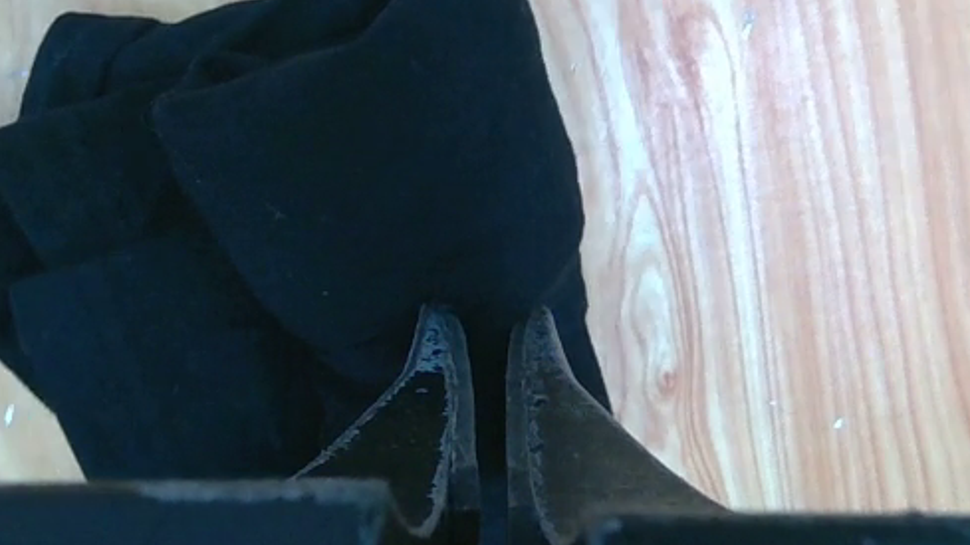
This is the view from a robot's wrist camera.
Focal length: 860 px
[request] The underwear seen at (x=302, y=175) is on the left or the right of the end effector?
[reply] Left, judging by the image.
[request] How far does the arm still need to advance before the fingertips are even with the underwear seen at (x=302, y=175)?
[reply] Still 0.3 inches.
